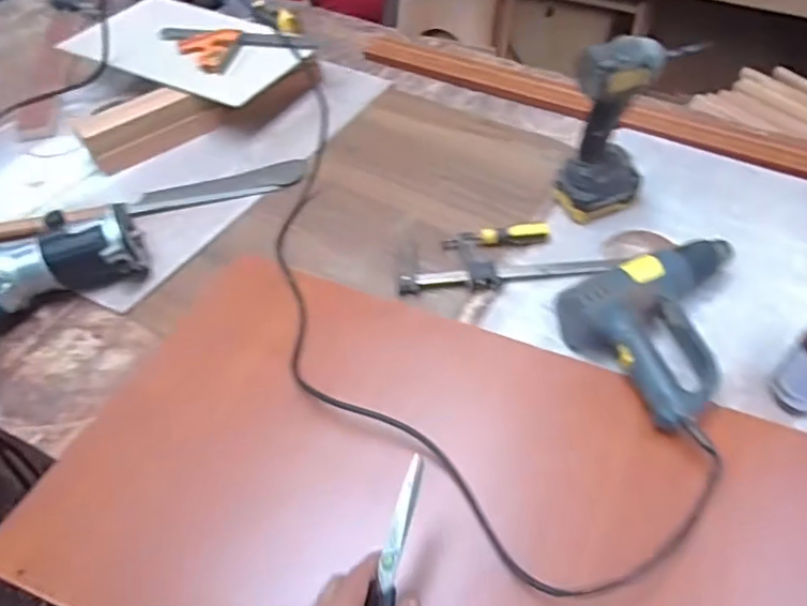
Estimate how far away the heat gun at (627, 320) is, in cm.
71.7
